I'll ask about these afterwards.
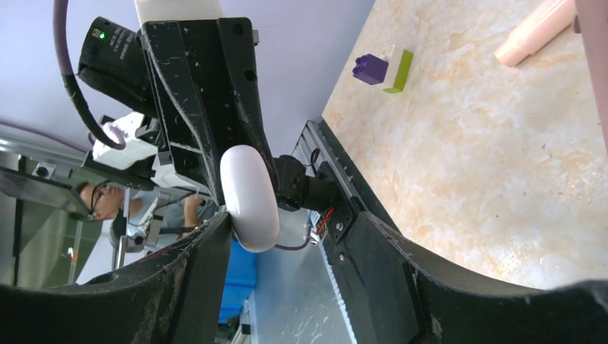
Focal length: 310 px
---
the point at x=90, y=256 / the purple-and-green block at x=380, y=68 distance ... 157in
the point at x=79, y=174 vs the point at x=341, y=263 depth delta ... 10in
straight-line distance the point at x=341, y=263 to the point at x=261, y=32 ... 21in
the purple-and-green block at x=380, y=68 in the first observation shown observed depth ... 19in
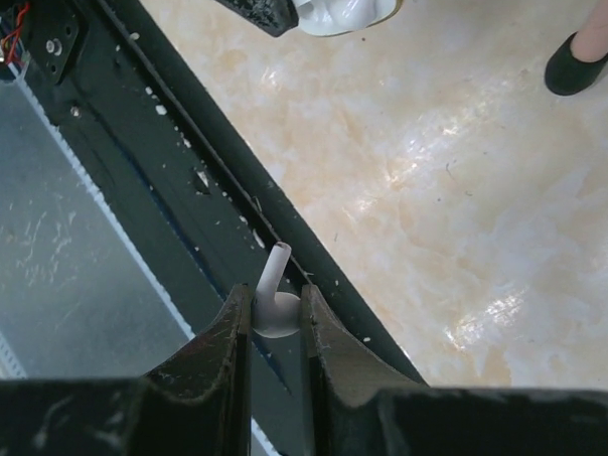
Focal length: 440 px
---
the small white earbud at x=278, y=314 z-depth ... 5in
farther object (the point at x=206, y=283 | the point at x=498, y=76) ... the point at x=206, y=283
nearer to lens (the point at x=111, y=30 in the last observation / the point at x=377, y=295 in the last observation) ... the point at x=377, y=295 in the last observation
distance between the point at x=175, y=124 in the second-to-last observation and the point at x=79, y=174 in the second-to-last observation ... 29in
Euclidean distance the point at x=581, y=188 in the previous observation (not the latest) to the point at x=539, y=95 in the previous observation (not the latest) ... 4in
